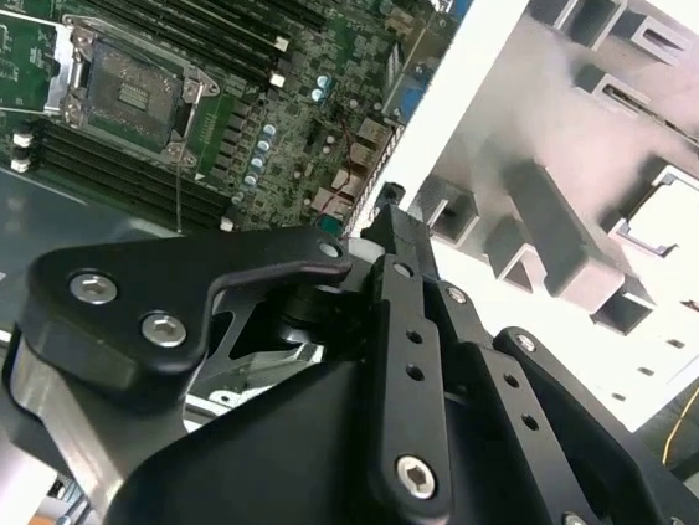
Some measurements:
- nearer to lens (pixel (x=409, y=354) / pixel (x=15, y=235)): pixel (x=409, y=354)
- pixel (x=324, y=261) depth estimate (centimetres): 10.6
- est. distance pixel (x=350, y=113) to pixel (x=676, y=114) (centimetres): 22.4
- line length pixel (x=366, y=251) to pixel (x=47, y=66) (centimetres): 31.1
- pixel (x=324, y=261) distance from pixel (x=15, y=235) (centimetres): 30.1
